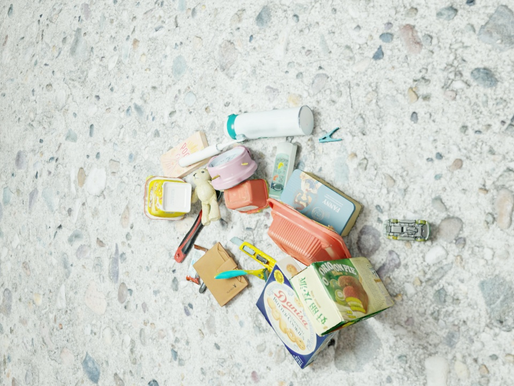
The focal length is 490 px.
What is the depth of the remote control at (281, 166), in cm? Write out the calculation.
Edge pixels: (288, 141), (277, 199)
Real size parallel to the image plane ~ 13.7 cm
Size in pixels = sqrt((288 - 277)**2 + (199 - 141)**2) = 59 px
Depth = focal length * real size / size in pixels = 490 * 13.7 / 59 = 113.8 cm
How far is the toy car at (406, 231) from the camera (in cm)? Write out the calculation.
Edge pixels: (383, 229), (430, 231)
Real size parallel to the image plane ~ 9.2 cm
Size in pixels = sqrt((430 - 383)**2 + (231 - 229)**2) = 47 px
Depth = focal length * real size / size in pixels = 490 * 9.2 / 47 = 95.9 cm
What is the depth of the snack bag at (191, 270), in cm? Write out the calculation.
Edge pixels: (202, 246), (193, 283)
Real size parallel to the image plane ~ 9.8 cm
Size in pixels = sqrt((202 - 193)**2 + (283 - 246)**2) = 38 px
Depth = focal length * real size / size in pixels = 490 * 9.8 / 38 = 126.4 cm
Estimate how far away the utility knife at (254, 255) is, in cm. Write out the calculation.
Edge pixels: (233, 237), (273, 267)
Real size parallel to the image plane ~ 12.0 cm
Size in pixels = sqrt((273 - 233)**2 + (267 - 237)**2) = 50 px
Depth = focal length * real size / size in pixels = 490 * 12.0 / 50 = 117.6 cm
